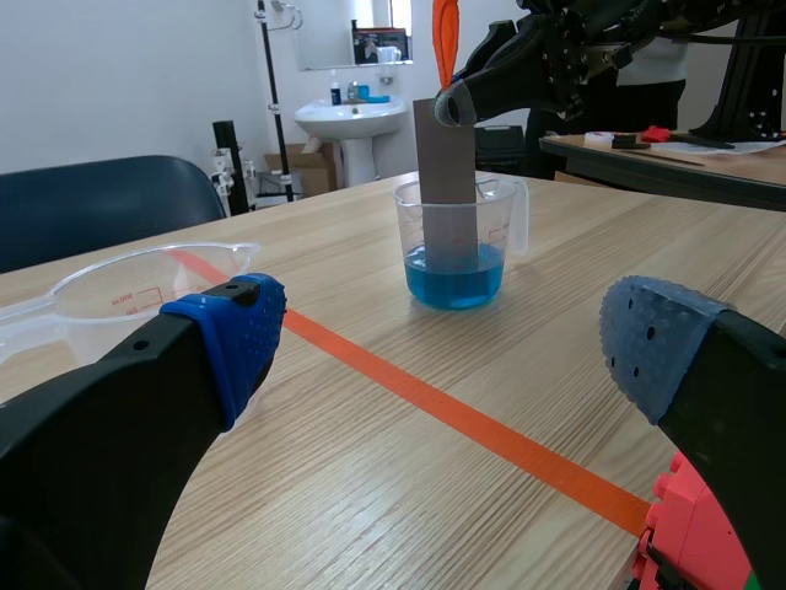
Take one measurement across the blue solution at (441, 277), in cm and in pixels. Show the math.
Real size ~ 7.3 cm
Edges: (407, 279), (501, 275)
Apparent size = sqrt((501 - 407)**2 + (279 - 275)**2) = 94 px
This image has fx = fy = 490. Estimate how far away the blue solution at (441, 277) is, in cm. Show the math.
Distance from the camera = focal length * real size / apparent size = 490 * 7.3 / 94 = 38.1 cm
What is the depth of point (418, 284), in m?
0.377
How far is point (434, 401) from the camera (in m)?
0.274
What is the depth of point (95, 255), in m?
0.538
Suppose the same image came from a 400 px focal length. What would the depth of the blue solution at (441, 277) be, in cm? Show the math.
Distance from the camera = focal length * real size / apparent size = 400 * 7.3 / 94 = 31.1 cm
